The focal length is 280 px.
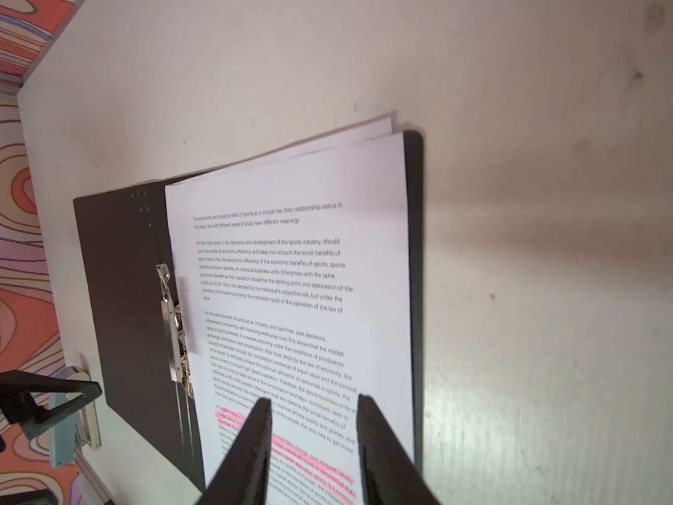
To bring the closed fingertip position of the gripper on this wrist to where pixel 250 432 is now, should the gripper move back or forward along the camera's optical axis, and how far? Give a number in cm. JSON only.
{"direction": "back", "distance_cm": 1.9}

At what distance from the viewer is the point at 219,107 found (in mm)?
199

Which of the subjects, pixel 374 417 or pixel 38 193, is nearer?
pixel 374 417

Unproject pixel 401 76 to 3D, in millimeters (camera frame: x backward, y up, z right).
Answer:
(-134, 77, 30)

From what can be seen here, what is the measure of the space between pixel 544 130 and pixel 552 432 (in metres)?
0.114

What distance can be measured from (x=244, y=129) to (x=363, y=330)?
147 mm

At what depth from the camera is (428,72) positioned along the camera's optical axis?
0.422 feet

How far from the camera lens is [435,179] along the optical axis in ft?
0.440

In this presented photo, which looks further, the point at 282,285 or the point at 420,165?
the point at 282,285

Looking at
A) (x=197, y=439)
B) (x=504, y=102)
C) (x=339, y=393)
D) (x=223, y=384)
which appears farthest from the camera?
(x=197, y=439)

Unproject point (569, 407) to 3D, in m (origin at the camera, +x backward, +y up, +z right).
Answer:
(-0.122, -0.058, 0.092)

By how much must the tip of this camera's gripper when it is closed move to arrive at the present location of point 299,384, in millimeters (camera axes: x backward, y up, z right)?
(-104, -37, -18)

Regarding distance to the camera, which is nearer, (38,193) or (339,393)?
(339,393)

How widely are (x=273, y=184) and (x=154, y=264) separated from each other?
18.7 centimetres

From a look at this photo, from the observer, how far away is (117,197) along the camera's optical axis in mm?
302

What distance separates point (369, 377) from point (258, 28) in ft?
0.685

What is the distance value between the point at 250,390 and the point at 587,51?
261mm

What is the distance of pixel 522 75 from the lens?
11.3 cm

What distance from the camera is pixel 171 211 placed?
0.814 feet

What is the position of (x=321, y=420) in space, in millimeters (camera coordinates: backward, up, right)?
(-192, -106, -11)

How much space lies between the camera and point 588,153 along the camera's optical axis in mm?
108

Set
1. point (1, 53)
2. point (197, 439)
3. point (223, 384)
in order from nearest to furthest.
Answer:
point (223, 384) < point (197, 439) < point (1, 53)

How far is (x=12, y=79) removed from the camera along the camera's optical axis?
0.477 meters

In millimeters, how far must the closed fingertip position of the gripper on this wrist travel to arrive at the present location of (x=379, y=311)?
74

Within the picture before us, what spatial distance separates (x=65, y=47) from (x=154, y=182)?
24.9 cm

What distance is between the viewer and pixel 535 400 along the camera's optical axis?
128mm

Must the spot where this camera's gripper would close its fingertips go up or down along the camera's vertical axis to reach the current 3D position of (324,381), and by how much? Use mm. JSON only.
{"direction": "down", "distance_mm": 28}
